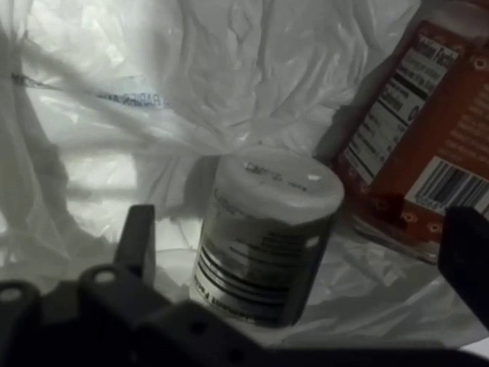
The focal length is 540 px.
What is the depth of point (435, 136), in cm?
17.1
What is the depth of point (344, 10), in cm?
18.6
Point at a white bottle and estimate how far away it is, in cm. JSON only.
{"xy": [276, 197], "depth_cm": 17.7}
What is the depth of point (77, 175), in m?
0.21
